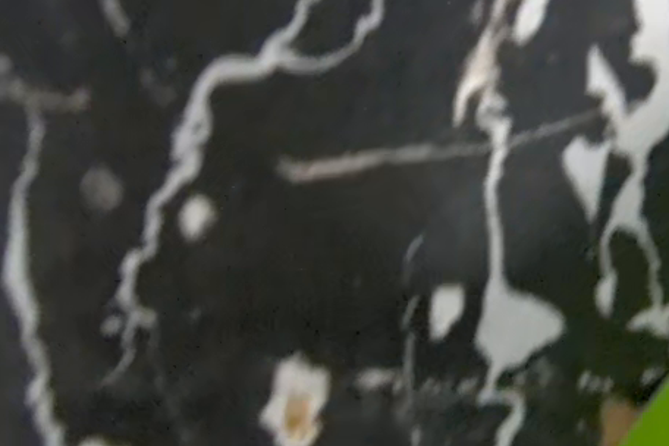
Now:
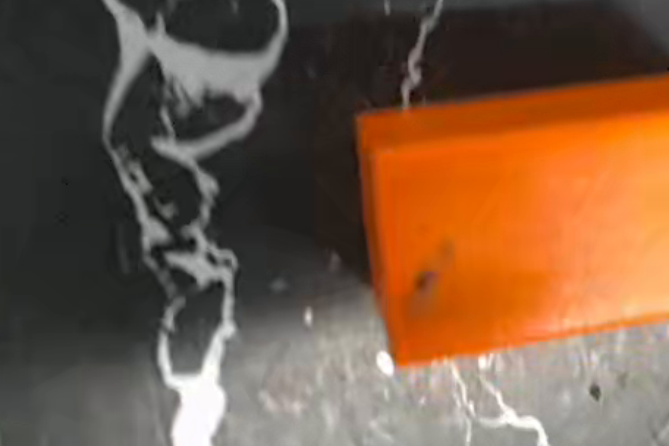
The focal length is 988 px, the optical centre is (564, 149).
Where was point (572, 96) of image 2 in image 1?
out of view
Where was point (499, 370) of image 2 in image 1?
out of view
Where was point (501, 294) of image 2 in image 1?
out of view
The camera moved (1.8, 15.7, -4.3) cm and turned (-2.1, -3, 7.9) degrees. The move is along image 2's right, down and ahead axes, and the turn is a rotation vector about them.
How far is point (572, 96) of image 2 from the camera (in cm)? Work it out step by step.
In image 1: out of view, so can't triangulate
Estimated depth ~ 15.3 cm
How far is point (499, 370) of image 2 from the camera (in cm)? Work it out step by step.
In image 1: out of view, so can't triangulate
Estimated depth ~ 17.1 cm
